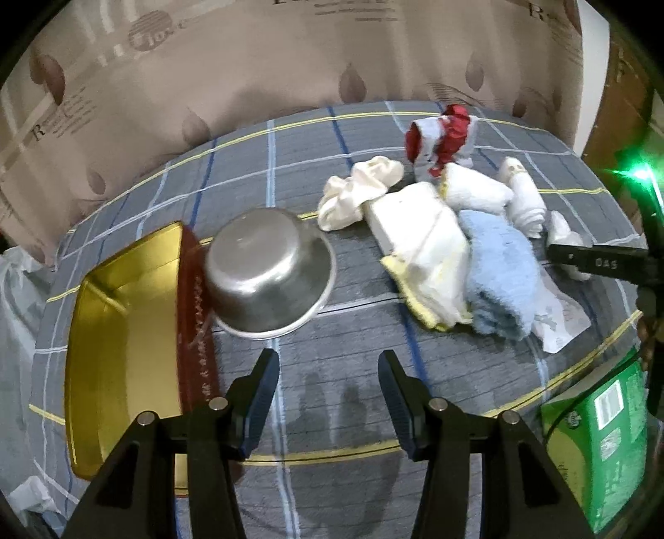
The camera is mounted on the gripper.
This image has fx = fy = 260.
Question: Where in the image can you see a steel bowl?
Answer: (265,270)

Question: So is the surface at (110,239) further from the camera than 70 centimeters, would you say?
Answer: No

